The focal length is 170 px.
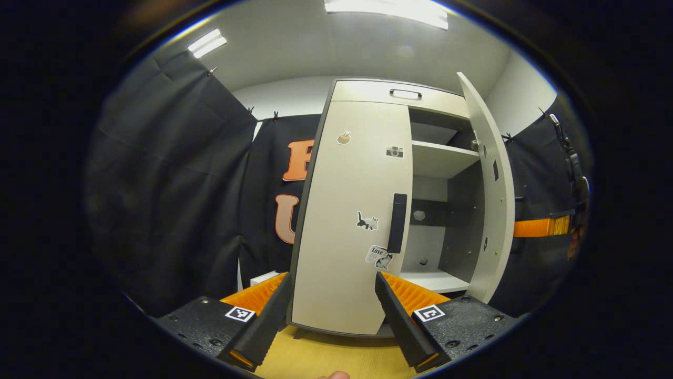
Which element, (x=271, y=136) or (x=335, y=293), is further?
(x=271, y=136)

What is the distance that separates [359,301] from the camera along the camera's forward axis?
1.098 feet

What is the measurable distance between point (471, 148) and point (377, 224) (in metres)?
0.430

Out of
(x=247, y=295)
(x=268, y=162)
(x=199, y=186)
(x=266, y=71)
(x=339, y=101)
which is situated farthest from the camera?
(x=266, y=71)

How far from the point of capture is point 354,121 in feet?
1.488

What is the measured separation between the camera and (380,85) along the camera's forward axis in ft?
1.594

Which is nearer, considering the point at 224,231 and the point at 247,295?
the point at 247,295

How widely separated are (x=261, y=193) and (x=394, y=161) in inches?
36.02

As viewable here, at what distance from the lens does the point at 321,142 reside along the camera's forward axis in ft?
1.476

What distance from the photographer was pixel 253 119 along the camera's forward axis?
112.5cm

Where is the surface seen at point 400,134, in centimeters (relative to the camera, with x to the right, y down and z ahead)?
(18.0, -18.1, 42.1)

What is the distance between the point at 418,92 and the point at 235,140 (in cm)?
110.9

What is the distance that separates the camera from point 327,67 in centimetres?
173.9

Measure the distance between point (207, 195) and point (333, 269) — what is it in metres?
0.837

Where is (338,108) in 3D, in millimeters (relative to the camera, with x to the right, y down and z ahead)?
(6, -302, 477)

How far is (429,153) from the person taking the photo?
451 mm

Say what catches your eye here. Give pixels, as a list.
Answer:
- pale wood floor [326,358]

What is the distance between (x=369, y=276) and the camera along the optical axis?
1.149 ft
